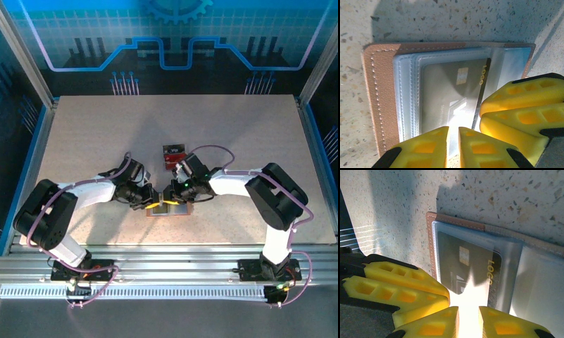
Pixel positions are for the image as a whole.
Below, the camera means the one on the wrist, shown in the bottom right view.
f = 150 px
How far across, left or right, is the tan card holder at (458, 222) from the jaws, in millimetres?
Answer: left 7 mm
Please say distance from gripper finger tip until the dark credit card at (465, 264).
Options: 30 mm | 14 mm
Answer: 30 mm
Operator here: in the gripper camera, should I jog up or down to aim at the tan card holder at (458, 222)?
Options: down | up
Answer: up
How far forward along the approach axis does the tan card holder at (458, 222) sit relative to the gripper's fingertips?
Options: 23 mm | 38 mm
Answer: 38 mm
